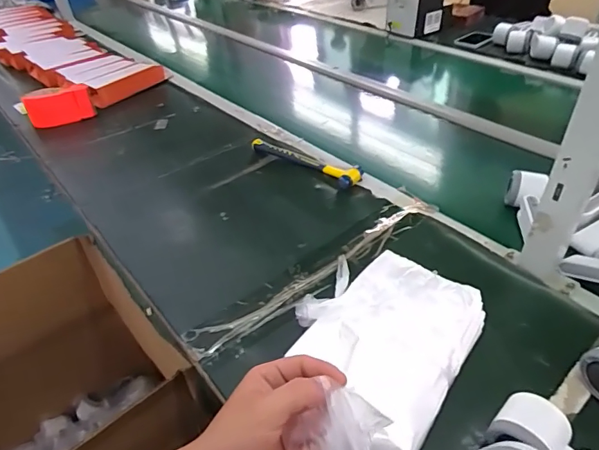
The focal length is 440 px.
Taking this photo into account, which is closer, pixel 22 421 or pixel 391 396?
pixel 391 396

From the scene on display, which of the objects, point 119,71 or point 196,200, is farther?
point 119,71

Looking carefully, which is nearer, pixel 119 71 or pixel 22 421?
pixel 22 421

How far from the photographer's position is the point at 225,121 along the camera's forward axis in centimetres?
101.8

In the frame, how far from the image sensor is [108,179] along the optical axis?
844 mm

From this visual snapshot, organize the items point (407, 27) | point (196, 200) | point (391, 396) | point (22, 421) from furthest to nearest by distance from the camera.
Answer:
point (407, 27)
point (22, 421)
point (196, 200)
point (391, 396)

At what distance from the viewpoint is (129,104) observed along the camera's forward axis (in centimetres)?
111.7

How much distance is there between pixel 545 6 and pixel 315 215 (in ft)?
4.610

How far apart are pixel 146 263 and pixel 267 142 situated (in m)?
0.368

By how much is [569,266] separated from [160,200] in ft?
2.152

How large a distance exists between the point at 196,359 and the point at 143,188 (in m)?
0.404

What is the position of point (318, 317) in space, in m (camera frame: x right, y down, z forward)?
(0.022, 0.108, 0.507)

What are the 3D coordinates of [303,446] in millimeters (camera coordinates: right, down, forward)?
(3, 167, 331)

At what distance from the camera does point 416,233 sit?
2.164ft

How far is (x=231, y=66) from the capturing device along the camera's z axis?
1.724m

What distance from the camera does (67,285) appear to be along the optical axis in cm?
88.9

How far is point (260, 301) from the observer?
1.947 feet

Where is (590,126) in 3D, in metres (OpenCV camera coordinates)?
(0.306, -0.103, 0.459)

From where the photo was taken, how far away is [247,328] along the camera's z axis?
55.4cm

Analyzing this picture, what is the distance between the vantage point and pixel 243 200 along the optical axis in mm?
774

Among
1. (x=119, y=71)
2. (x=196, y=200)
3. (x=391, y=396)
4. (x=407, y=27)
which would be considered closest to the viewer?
(x=391, y=396)

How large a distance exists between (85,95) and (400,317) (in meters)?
0.909

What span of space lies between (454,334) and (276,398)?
10.22 inches
